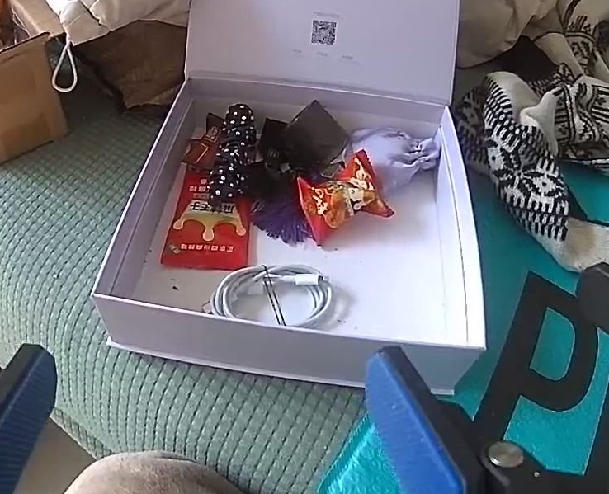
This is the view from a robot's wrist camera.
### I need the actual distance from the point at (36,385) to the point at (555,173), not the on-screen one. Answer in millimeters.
Approx. 396 mm

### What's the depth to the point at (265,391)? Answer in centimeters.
Approx. 30.1 cm

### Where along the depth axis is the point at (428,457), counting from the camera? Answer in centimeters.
Approx. 8.4 cm

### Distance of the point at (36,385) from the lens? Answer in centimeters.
Approx. 9.3 cm

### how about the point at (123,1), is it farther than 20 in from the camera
No

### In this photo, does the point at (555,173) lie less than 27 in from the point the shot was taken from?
Yes

